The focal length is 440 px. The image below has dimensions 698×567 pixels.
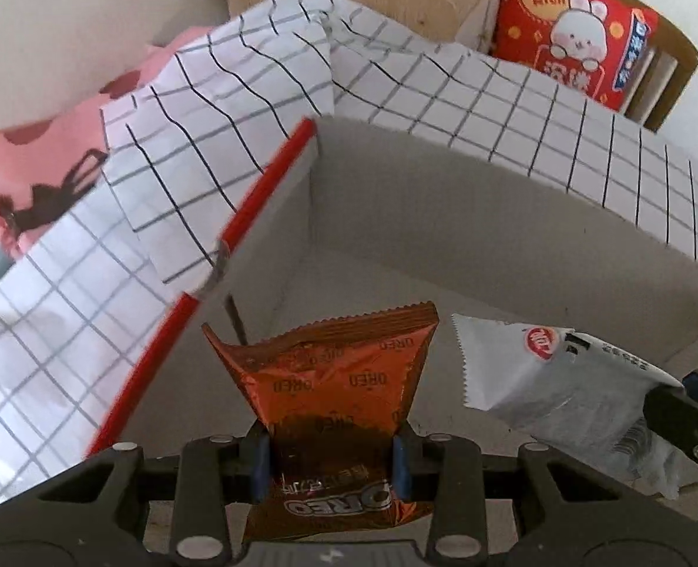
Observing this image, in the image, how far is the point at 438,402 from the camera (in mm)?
249

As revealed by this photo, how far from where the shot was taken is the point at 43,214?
300 millimetres

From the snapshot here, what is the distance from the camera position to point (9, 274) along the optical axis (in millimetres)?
241

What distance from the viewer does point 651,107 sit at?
0.798 metres

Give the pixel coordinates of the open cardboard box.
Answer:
(452, 227)

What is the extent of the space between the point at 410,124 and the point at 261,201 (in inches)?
9.52

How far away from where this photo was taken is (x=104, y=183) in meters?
0.295

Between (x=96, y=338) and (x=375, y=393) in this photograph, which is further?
(x=96, y=338)

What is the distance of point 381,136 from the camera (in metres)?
0.218

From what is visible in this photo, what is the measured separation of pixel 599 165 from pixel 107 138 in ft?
1.568

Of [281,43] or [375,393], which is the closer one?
[375,393]

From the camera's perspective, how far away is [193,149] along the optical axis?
12.73 inches

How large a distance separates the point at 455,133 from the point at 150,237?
0.277 m

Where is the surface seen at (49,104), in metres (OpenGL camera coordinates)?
(-0.325, 0.205, -0.372)

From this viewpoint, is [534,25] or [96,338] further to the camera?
[534,25]

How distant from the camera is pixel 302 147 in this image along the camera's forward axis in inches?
8.48

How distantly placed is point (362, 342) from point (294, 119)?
0.991 feet

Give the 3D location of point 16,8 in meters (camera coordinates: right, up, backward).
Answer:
(-0.318, 0.280, -0.271)

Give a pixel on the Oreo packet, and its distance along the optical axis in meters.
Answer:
(329, 386), 0.106 meters
